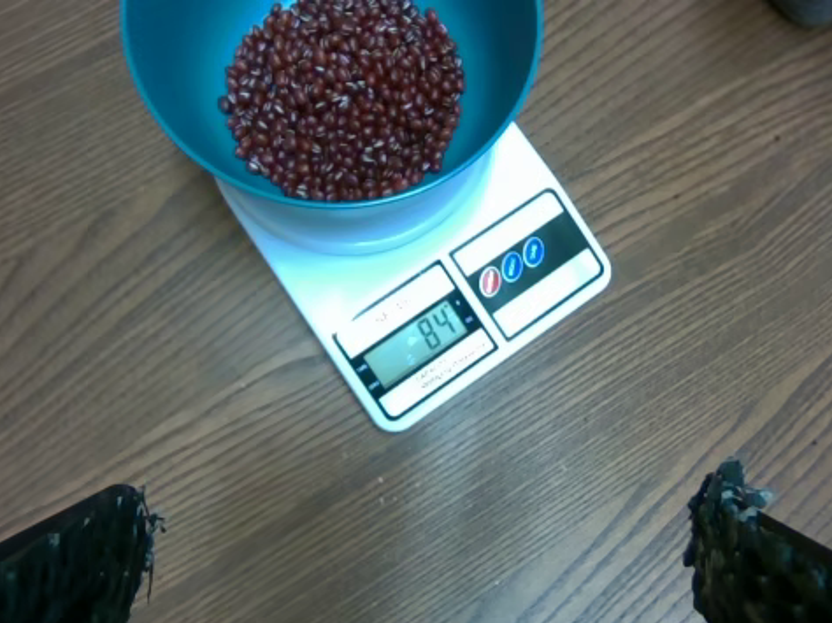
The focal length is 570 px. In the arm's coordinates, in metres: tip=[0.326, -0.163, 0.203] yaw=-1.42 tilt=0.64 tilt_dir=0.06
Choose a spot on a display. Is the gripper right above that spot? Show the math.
Display: at (423, 337)
Going straight down, the gripper lands at: (397, 452)
Error right in the image ≈ 0.012 m
Error up in the image ≈ 0.059 m
Image right, in the arm's axes = (cos(yaw), sin(yaw)) = (cos(-1.42), sin(-1.42)) = (0.150, -0.989)
Image up, in the arm's axes = (-sin(yaw), cos(yaw)) = (0.989, 0.150)
Move = error right * image right + error up * image up = 0.012 * (0.150, -0.989) + 0.059 * (0.989, 0.150) = (0.060, -0.003) m
Goal = tip + move = (0.326, -0.163) + (0.060, -0.003) = (0.386, -0.166) m
Length of the move = sqrt(0.060^2 + (-0.003)^2) = 0.060 m
Lined up (within 0.02 m)? 0.060 >= 0.02, so no
